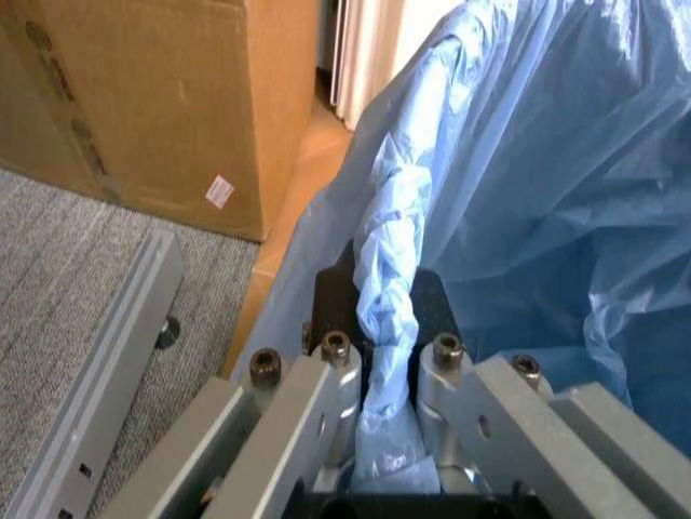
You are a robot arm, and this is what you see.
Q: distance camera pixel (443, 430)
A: That's 0.092 m.
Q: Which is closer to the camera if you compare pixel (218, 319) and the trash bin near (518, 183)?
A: Closer: the trash bin near (518, 183)
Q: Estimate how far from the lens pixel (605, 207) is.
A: Approximately 0.196 m.
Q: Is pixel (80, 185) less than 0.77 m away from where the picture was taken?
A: yes
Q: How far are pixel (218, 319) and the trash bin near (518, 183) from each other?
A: Just about 0.445 m.
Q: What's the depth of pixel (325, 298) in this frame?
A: I'd estimate 0.112 m.
